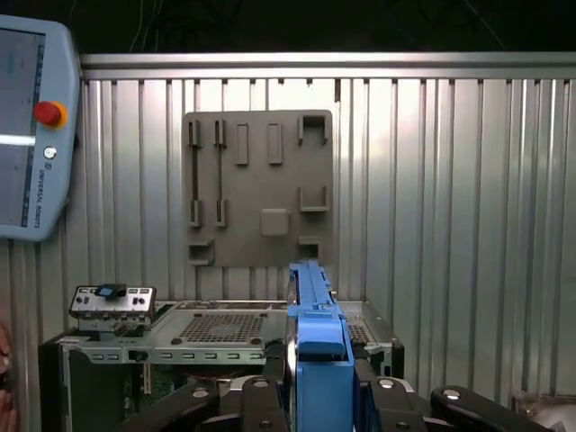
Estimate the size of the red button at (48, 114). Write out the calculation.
Actual size ≈ 3.0 cm
Endpoints: (48, 102), (48, 125)
Apparent size = 125 - 102 = 23 px
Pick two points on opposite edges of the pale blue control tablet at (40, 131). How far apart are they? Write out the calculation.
Actual size ≈ 29.3 cm
Endpoints: (40, 21), (40, 240)
Apparent size = 240 - 21 = 219 px
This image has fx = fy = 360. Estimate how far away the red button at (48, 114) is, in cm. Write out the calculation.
Distance = focal length · actual size / apparent size = 360 · 3.0 / 23 = 47.0 cm
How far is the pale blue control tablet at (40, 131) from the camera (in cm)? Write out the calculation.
Distance = focal length · actual size / apparent size = 360 · 29.3 / 219 = 48.2 cm
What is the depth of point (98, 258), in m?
0.519
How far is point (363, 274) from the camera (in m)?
0.511
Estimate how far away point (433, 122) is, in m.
0.498
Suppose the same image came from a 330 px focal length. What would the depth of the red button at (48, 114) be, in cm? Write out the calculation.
Distance = focal length · actual size / apparent size = 330 · 3.0 / 23 = 43.0 cm
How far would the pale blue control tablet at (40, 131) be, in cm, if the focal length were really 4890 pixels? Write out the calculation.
Distance = focal length · actual size / apparent size = 4890 · 29.3 / 219 = 654.2 cm
